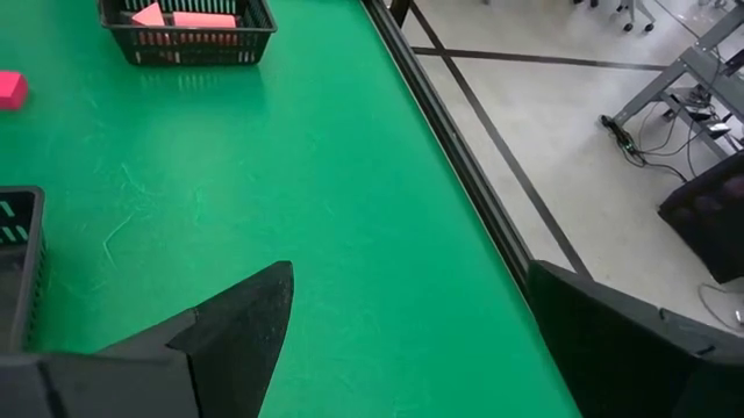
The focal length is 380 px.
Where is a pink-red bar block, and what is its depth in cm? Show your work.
Location: (14, 86)
Edge pixels: (13, 72), (13, 109)
Size in pixels = 109 - 72 = 37 px
Actual size ≈ 3.1 cm
Depth = focal length * actual size / size in pixels = 380 * 3.1 / 37 = 31.8 cm
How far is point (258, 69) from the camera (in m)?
0.42
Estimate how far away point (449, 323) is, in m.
0.33
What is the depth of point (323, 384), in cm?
26.9
